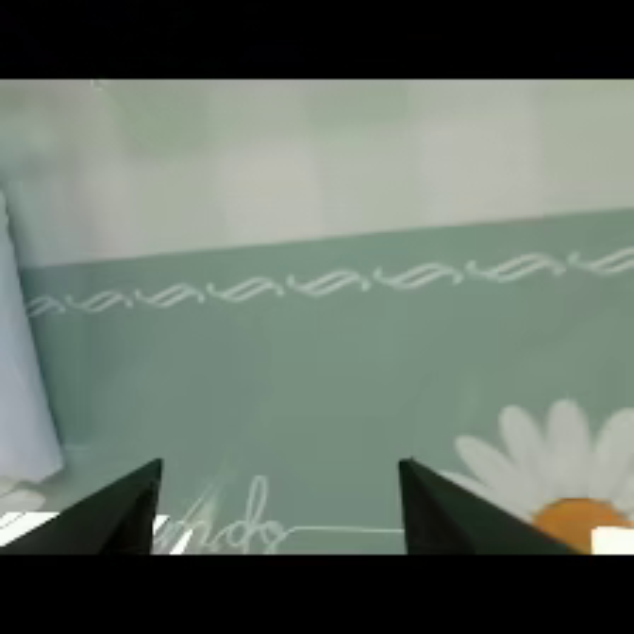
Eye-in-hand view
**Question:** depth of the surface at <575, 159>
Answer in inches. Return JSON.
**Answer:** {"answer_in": 9.2}

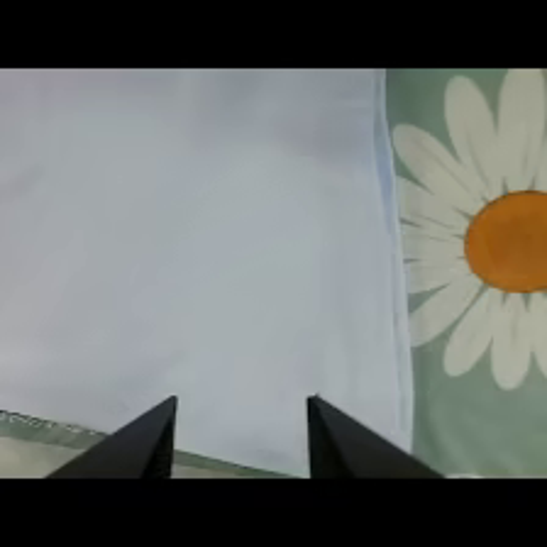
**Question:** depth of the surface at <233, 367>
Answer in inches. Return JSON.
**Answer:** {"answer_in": 11.6}

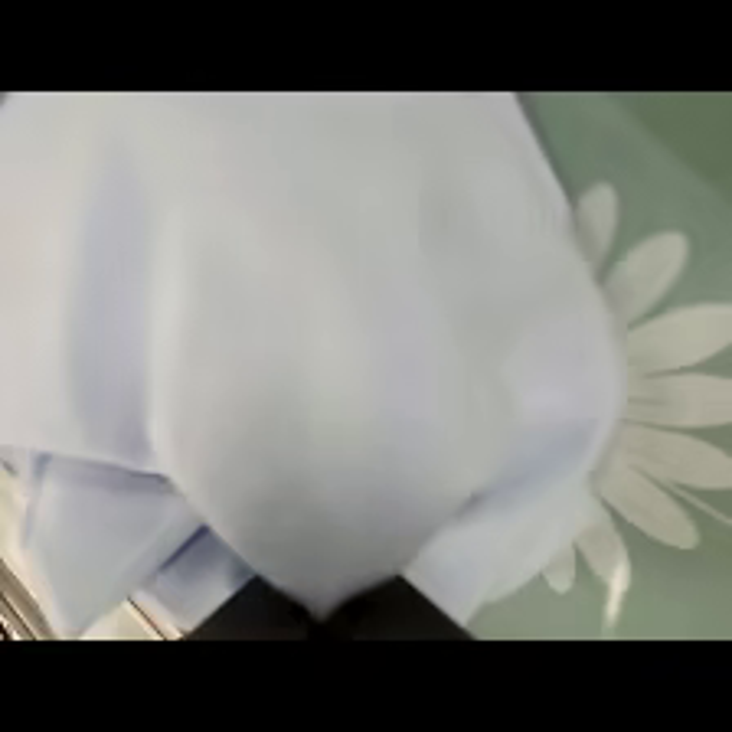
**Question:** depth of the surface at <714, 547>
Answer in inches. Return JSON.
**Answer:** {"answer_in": 7.5}

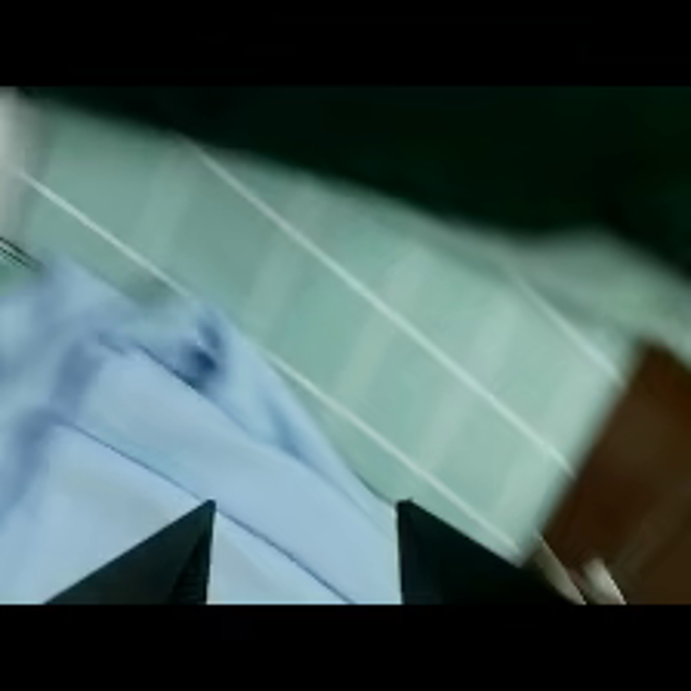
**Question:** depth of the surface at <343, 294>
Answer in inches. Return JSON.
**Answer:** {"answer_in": 14.6}

